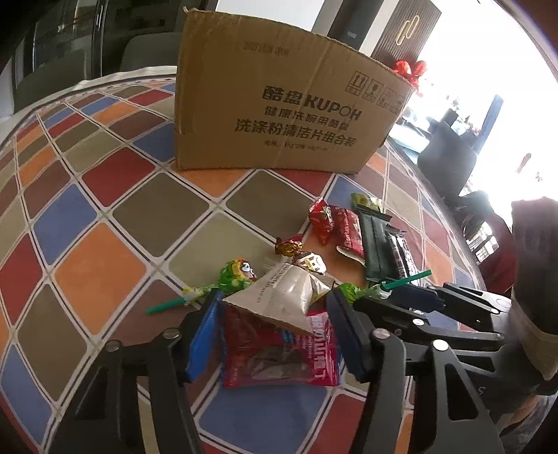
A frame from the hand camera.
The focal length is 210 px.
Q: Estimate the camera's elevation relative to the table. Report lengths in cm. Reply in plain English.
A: The lens's height over the table is 14.2cm.
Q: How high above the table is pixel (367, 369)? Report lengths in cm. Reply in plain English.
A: Pixel (367, 369) is 7.8cm above the table.
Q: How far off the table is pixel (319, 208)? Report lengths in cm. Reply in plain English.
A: Pixel (319, 208) is 2.4cm above the table.
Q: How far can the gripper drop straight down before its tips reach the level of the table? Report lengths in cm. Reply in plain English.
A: The fingertips are 1.9cm off the table.
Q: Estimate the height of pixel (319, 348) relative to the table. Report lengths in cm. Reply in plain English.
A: Measured up from the table, pixel (319, 348) is at 1.6cm.
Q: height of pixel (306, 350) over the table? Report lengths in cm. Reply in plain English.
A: Relative to the table, the height of pixel (306, 350) is 1.6cm.
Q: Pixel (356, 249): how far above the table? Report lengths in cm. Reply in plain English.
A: Relative to the table, the height of pixel (356, 249) is 1.6cm.
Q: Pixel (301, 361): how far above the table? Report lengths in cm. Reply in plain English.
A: Relative to the table, the height of pixel (301, 361) is 1.5cm.
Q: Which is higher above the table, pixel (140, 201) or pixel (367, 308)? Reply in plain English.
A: Of pixel (140, 201) and pixel (367, 308), pixel (367, 308) is higher.
